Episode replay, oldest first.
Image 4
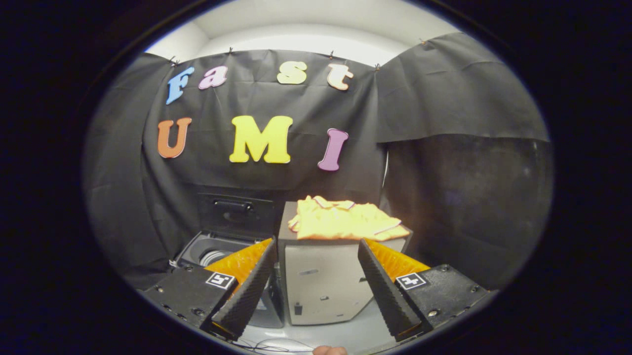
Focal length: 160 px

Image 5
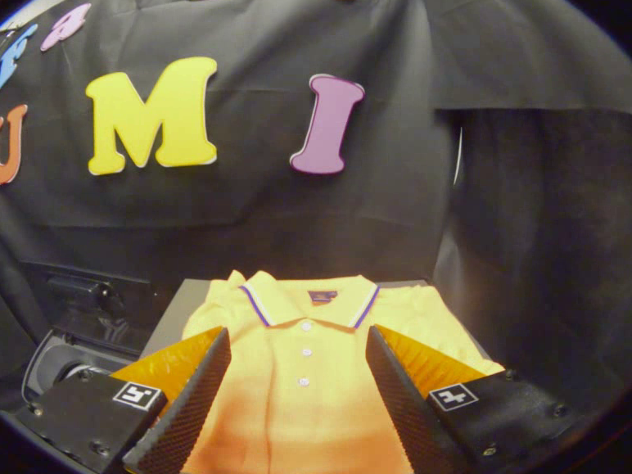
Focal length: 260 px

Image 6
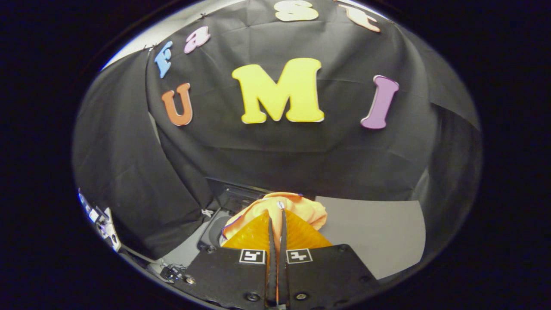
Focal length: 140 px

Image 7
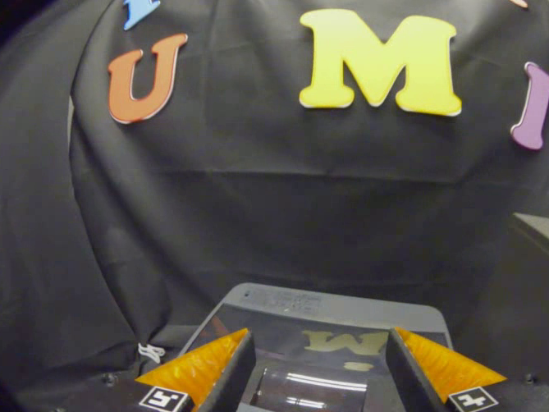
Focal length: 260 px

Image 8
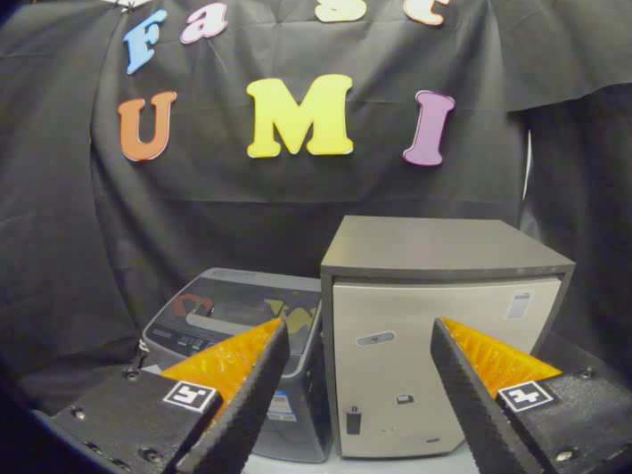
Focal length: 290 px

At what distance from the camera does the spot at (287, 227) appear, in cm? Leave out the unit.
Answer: 104.0
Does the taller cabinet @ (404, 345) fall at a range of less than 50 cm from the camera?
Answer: Yes
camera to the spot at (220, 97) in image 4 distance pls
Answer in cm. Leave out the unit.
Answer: 72.9
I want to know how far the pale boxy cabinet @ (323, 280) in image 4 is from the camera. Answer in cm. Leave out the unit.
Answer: 39.0
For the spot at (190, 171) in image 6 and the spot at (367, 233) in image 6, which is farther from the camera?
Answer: spot at (190, 171) in image 6
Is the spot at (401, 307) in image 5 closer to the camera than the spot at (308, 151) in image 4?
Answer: Yes
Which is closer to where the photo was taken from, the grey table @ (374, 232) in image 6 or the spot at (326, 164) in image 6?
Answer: grey table @ (374, 232) in image 6
